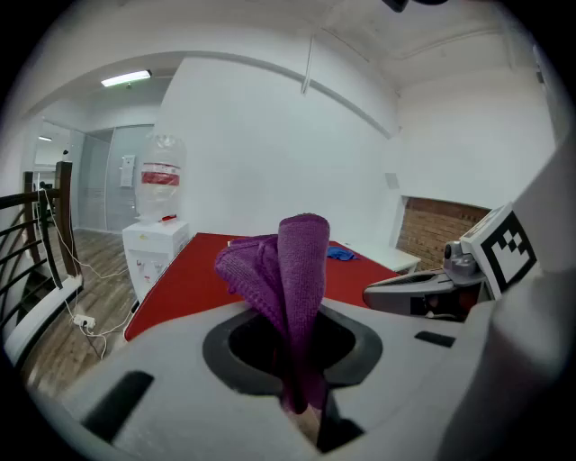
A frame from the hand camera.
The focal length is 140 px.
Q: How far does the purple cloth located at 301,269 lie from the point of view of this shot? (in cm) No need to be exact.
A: 8 cm
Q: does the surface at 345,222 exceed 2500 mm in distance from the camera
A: no
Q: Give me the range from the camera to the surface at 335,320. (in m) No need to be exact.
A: 0.06 m
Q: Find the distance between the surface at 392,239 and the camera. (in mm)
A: 1548 mm
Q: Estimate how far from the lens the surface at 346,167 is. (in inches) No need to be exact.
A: 46 in
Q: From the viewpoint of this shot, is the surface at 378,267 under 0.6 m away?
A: no
